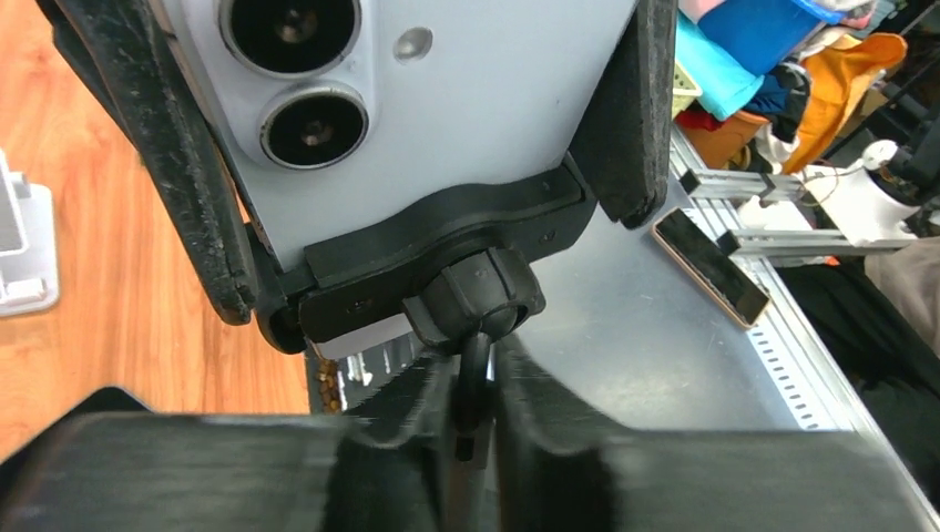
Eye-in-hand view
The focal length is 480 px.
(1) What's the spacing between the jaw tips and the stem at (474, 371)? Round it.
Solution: 2in
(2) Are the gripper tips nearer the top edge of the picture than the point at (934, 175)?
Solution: nope
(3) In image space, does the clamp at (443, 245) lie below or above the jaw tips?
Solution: above
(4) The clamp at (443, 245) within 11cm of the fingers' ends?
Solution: yep
